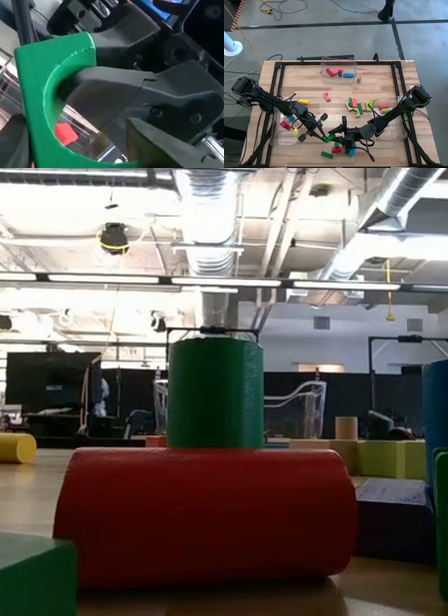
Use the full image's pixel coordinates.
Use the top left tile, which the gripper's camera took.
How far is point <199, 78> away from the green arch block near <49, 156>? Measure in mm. ~95 mm
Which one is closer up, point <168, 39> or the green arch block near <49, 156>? The green arch block near <49, 156>
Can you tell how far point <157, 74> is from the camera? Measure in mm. ~153 mm
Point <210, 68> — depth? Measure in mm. ~192 mm
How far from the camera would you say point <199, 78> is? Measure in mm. ~160 mm
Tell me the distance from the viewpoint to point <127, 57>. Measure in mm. ~174 mm
